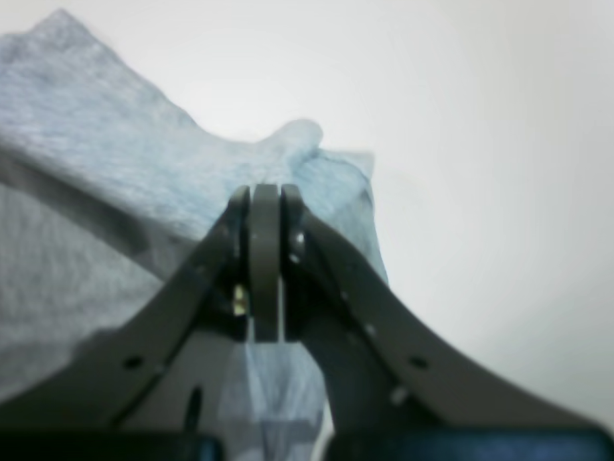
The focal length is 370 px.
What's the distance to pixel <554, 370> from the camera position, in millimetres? 295
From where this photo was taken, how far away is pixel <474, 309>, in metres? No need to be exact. 0.27
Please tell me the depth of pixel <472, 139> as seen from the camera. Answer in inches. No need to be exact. 11
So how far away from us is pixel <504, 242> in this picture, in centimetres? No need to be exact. 28
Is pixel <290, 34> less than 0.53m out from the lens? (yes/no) yes
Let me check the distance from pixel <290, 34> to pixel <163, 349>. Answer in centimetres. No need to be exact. 23
